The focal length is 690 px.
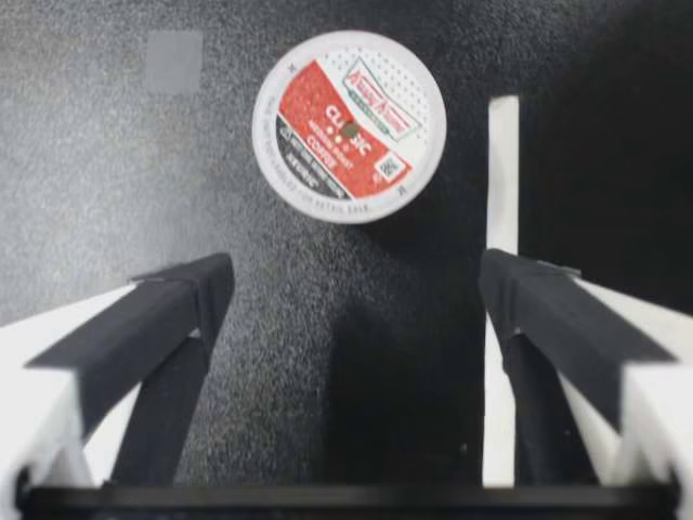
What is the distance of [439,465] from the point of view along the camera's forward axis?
203 millimetres

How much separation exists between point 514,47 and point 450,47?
0.020 m

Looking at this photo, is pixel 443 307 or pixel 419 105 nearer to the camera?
pixel 419 105

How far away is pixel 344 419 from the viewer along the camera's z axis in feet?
0.677

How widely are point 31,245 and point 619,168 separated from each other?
0.603 feet

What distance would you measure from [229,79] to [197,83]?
0.010 metres

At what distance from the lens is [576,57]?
0.214 m

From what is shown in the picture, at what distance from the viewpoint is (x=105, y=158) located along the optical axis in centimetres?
21.9

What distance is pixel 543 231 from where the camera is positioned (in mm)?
208

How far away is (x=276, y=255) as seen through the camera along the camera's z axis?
8.39 inches

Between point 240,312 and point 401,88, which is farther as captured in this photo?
point 240,312

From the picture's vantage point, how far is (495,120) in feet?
0.699

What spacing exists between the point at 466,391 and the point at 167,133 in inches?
4.82

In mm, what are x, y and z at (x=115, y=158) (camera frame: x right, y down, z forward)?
(-72, -35, 219)

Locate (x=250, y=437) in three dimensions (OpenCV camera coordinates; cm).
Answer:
(-2.8, 5.0, 20.8)

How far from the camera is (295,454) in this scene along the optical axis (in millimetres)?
206

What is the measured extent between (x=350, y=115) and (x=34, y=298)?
0.381 feet

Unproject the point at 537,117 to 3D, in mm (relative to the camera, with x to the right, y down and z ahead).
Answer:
(60, -47, 212)

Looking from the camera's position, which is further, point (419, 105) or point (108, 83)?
point (108, 83)

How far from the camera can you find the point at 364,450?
0.205 metres

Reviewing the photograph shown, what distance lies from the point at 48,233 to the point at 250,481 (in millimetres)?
100
